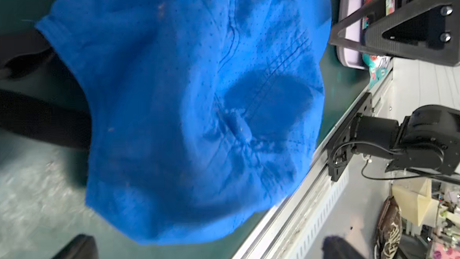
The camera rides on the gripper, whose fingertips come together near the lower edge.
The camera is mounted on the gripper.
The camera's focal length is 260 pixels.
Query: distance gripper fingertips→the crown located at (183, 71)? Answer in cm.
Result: 6.3 centimeters
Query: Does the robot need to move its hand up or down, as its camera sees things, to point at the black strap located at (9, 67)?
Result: up
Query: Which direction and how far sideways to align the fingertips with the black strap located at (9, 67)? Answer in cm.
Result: left by 8.8 centimeters
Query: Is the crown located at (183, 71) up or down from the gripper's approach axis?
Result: up
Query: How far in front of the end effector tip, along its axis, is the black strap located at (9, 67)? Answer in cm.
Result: 4.8 centimeters
